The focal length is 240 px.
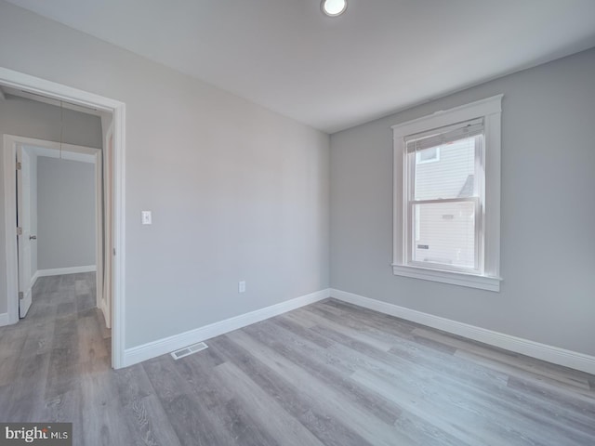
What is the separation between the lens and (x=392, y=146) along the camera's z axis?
3.15 metres

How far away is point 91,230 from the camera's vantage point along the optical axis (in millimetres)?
5918

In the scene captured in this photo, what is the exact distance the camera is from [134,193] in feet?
6.84

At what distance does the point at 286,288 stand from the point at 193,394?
1763 mm

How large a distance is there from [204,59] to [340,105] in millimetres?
1564

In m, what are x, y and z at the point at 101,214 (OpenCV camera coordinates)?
(-2.58, -0.12, 3.19)

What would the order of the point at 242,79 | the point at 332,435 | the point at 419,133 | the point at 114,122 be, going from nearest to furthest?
1. the point at 332,435
2. the point at 114,122
3. the point at 242,79
4. the point at 419,133

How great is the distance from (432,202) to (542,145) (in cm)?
101

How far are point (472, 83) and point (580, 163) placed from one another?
3.84 ft

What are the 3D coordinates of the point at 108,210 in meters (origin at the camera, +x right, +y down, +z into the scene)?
(-2.25, -0.15, 2.88)

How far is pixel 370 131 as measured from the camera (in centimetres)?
340

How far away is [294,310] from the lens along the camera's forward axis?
3354 mm

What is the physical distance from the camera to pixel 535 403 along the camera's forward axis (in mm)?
1644

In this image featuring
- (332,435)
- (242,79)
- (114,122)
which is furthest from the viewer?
(242,79)

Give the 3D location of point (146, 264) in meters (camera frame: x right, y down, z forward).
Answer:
(-1.34, 0.37, 2.15)

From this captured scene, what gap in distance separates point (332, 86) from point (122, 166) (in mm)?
2118

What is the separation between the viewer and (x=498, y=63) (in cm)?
215

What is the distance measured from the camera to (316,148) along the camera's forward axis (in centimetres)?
376

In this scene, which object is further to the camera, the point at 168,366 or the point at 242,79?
the point at 242,79

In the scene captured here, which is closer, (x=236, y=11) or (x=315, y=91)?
(x=236, y=11)

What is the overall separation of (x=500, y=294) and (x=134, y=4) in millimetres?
3794

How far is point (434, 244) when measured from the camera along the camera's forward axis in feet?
9.38

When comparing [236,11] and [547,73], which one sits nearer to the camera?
[236,11]
